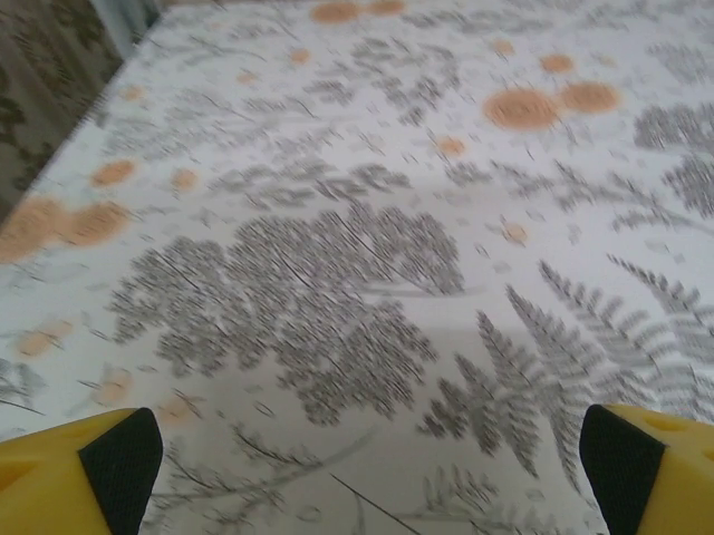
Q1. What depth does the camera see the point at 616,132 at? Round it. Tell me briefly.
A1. Along the camera's viewing axis, the point at 616,132 is 23 centimeters out.

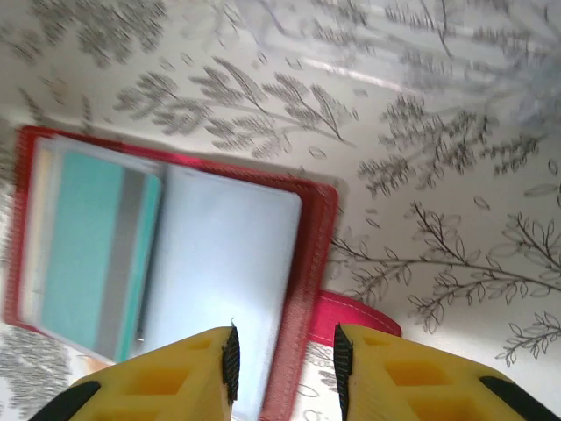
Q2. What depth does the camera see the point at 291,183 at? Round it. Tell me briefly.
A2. Along the camera's viewing axis, the point at 291,183 is 14 centimeters out.

